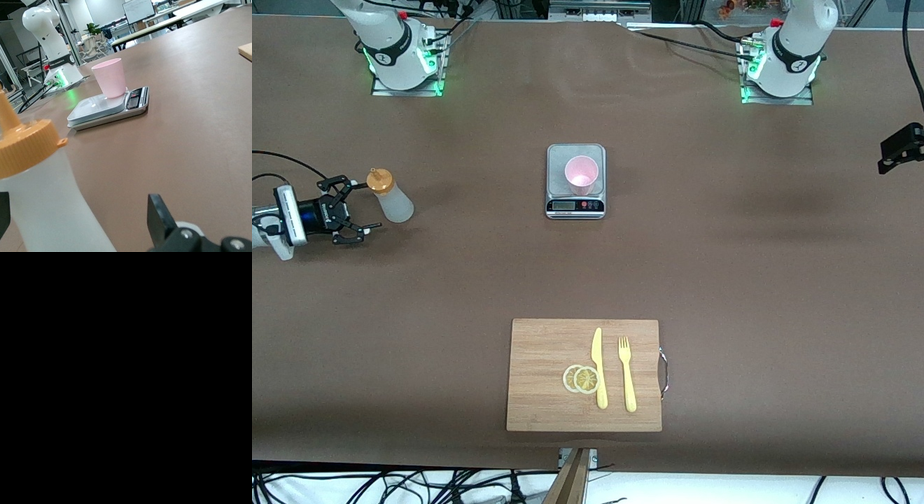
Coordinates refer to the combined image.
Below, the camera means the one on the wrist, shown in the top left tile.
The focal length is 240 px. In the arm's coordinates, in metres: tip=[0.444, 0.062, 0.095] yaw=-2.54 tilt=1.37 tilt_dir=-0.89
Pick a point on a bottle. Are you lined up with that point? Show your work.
Bottle: pixel (43, 200)
Spot straight below the gripper: (80, 198)
Gap right in the picture ≈ -0.007 m
Gap up in the picture ≈ -0.030 m
Picture right, in the arm's axes = (cos(yaw), sin(yaw)) = (cos(-2.54), sin(-2.54)) = (-0.824, -0.566)
Picture up, in the arm's axes = (-sin(yaw), cos(yaw)) = (0.566, -0.824)
Move = gap right × picture right + gap up × picture up = -0.007 × (-0.824, -0.566) + (-0.030) × (0.566, -0.824) = (-0.011, 0.029) m
New position = tip + move = (0.444, 0.062) + (-0.011, 0.029) = (0.433, 0.091) m
Distance to move = √((-0.011)² + 0.029²) = 0.031 m
Lined up (within 0.02 m)? 0.031 ≥ 0.02, so no
